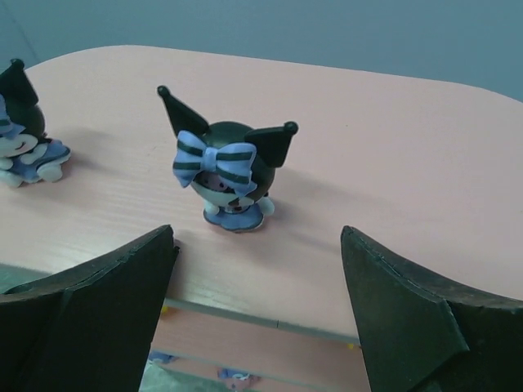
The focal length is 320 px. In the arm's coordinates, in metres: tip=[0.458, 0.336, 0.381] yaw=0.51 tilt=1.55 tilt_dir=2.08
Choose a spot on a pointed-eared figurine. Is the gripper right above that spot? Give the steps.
Pointed-eared figurine: pixel (227, 159)
Where the gripper would land: (256, 234)
Offset right in the image ~ -0.008 m
Offset up in the image ~ 0.000 m
Image right, in the arm's axes = (cos(yaw), sin(yaw)) = (cos(0.51), sin(0.51)) = (0.873, 0.488)
Image up, in the arm's axes = (-sin(yaw), cos(yaw)) = (-0.488, 0.873)
Move = offset right * image right + offset up * image up = -0.008 * (0.873, 0.488) + 0.000 * (-0.488, 0.873) = (-0.007, -0.004) m
New position = tip + move = (0.458, 0.336) + (-0.007, -0.004) = (0.451, 0.332) m
Distance to move = sqrt((-0.007)**2 + (-0.004)**2) = 0.008 m
Lined up (within 0.02 m)? 0.008 < 0.02, so yes
